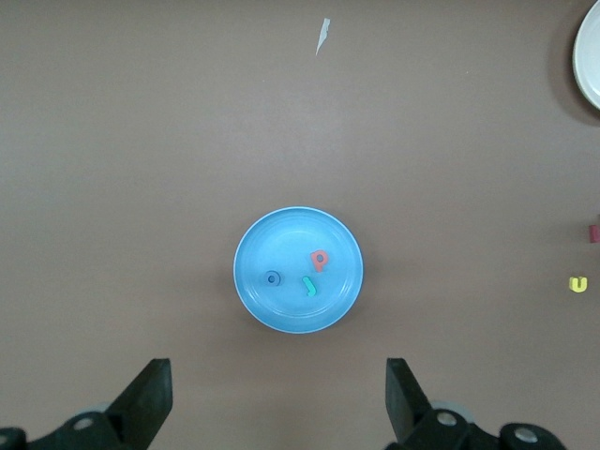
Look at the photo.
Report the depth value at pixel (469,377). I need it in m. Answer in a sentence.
The distance from the camera to pixel (469,377) is 0.597 meters.

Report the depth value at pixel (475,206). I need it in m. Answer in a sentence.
The distance from the camera to pixel (475,206) is 0.570 meters.

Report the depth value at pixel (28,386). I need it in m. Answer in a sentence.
The distance from the camera to pixel (28,386) is 0.595 meters.

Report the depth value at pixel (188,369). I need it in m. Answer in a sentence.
The distance from the camera to pixel (188,369) is 0.594 meters.

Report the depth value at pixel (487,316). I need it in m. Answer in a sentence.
The distance from the camera to pixel (487,316) is 0.587 meters.

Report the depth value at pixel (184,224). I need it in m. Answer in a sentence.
The distance from the camera to pixel (184,224) is 0.569 meters.

